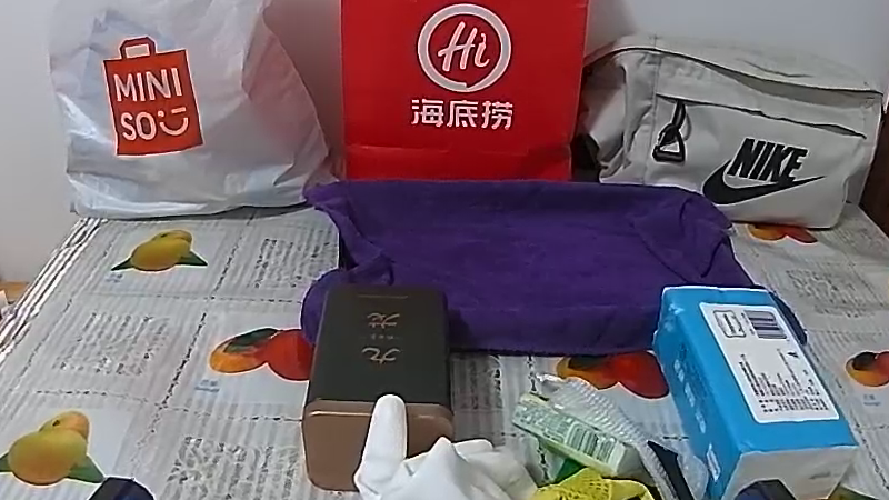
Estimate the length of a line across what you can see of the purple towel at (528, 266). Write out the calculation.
True size: about 33.8 cm
Opposite edges: (347, 260), (746, 275)
Apparent size = sqrt((746 - 347)^2 + (275 - 260)^2) = 399 px
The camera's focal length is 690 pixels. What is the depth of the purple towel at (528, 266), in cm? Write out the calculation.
Depth = focal length * true size / apparent size = 690 * 33.8 / 399 = 58.5 cm
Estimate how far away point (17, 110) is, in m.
0.712
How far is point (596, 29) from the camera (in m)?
0.722
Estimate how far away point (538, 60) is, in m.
0.613
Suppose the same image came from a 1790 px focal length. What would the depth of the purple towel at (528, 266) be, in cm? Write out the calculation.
Depth = focal length * true size / apparent size = 1790 * 33.8 / 399 = 151.6 cm
